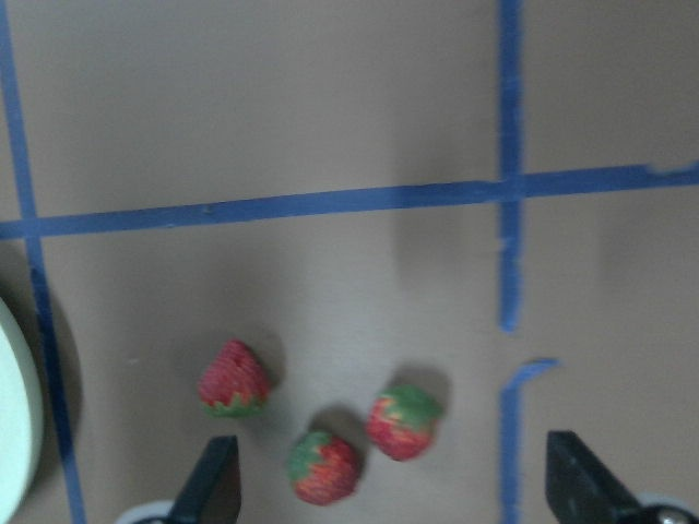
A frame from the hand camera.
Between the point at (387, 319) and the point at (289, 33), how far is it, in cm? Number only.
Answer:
13.6
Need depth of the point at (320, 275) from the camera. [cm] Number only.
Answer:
24.0
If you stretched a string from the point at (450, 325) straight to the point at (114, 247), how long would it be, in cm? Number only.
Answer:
17.2
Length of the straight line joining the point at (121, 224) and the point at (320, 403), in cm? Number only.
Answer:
13.4
